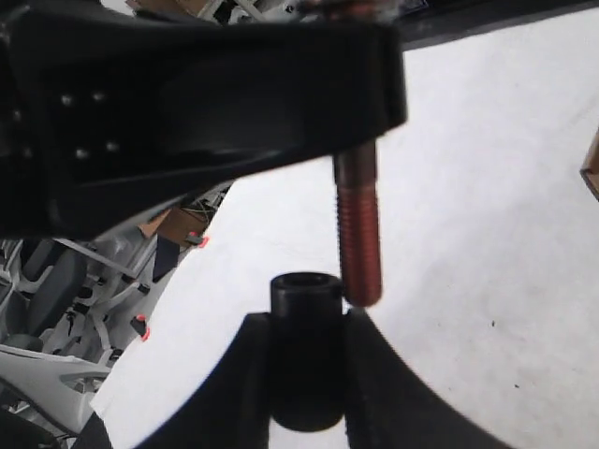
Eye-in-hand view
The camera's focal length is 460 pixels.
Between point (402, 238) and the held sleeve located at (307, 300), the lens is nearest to the held sleeve located at (307, 300).
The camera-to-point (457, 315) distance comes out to 33 cm.
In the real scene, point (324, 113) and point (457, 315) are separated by 27 cm, point to point.
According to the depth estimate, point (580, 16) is 41 cm from the camera.
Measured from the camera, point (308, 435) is 35 cm away.
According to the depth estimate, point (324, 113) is 9 cm from the camera.
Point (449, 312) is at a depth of 33 cm.
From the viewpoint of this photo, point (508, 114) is 40 cm away.
